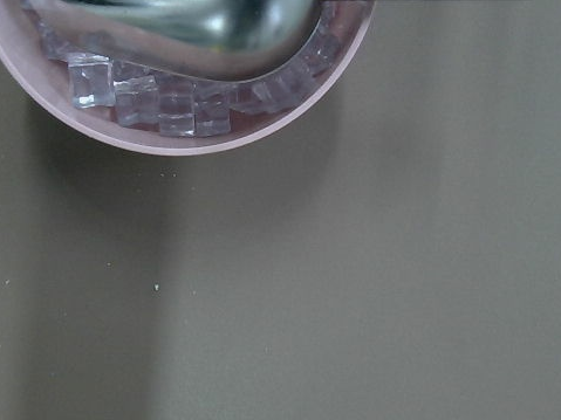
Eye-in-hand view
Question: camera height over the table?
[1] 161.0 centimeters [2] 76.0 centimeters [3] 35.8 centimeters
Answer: [3] 35.8 centimeters

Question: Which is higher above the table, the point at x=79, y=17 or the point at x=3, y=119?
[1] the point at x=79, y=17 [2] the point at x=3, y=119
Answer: [1] the point at x=79, y=17

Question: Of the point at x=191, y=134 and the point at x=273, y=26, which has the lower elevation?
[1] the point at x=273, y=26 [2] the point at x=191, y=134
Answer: [2] the point at x=191, y=134

